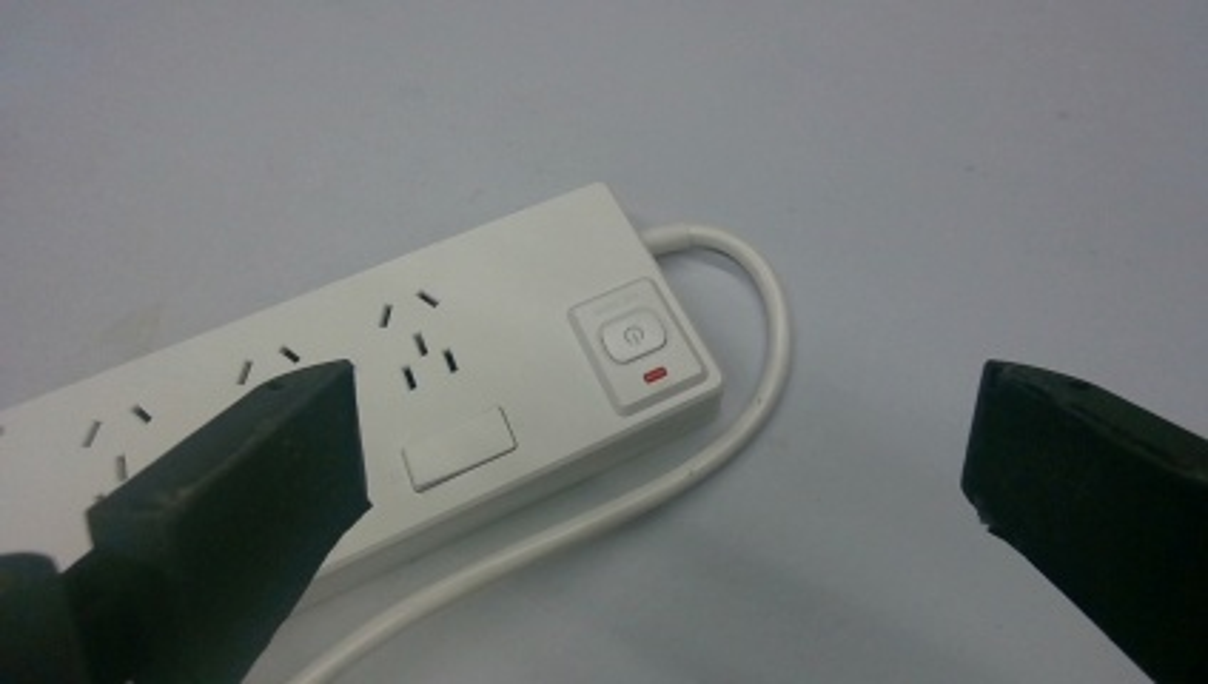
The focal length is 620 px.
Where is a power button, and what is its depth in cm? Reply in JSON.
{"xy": [636, 334], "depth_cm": 18.2}
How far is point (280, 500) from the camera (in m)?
0.07
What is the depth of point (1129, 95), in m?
0.26
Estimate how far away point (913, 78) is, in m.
0.26
